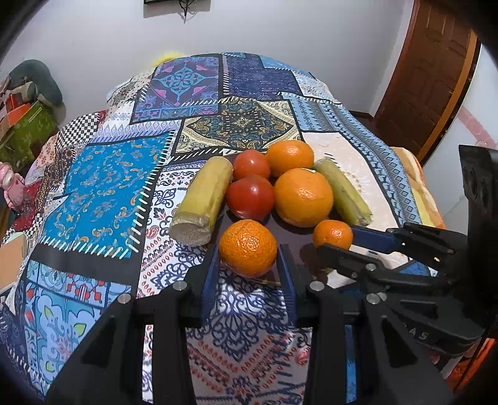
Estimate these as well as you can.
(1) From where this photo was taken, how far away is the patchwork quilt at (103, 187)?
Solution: ~216 mm
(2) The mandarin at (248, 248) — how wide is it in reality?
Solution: ~36 mm
